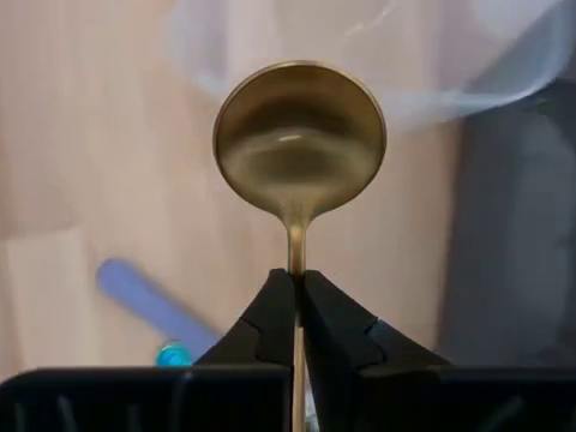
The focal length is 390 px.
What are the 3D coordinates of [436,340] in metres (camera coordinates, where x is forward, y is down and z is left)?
(0.214, 0.067, -0.080)

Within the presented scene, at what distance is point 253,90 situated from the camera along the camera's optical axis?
9.2 centimetres

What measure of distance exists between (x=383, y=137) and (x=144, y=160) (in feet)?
0.487

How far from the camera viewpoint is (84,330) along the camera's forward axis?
20.0 centimetres

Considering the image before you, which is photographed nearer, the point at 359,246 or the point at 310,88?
the point at 310,88

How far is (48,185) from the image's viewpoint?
0.201 meters

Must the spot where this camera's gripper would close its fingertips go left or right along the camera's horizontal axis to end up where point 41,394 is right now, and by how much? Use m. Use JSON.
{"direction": "left", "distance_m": 0.026}

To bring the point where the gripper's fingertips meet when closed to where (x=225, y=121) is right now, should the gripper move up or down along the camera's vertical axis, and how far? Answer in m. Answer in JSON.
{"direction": "up", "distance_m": 0.042}

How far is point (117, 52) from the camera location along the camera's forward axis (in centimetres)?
20.5

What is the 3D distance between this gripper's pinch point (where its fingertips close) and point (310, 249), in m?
0.101

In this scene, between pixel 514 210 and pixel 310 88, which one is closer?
pixel 310 88

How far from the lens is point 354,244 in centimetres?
21.3

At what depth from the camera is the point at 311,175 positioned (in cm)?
9.7

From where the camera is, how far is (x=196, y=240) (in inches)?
8.12

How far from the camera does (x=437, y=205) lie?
0.216 metres

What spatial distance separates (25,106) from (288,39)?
147 millimetres

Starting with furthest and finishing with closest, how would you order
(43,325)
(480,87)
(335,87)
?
(480,87), (43,325), (335,87)

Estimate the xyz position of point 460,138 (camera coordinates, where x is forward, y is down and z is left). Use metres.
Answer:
(0.218, -0.042, -0.094)

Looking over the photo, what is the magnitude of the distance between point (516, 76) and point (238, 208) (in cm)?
16.9

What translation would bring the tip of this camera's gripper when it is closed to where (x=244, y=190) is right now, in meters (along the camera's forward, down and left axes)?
(-0.012, -0.025, 0.015)

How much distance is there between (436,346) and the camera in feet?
0.702

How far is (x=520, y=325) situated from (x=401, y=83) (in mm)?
146

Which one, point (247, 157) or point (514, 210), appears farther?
point (514, 210)

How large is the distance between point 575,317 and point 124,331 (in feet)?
0.796

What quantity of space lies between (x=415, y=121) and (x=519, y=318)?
4.72 inches

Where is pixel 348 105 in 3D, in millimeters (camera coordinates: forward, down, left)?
(94, -26, -14)

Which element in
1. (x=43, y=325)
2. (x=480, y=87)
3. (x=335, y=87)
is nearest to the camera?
(x=335, y=87)
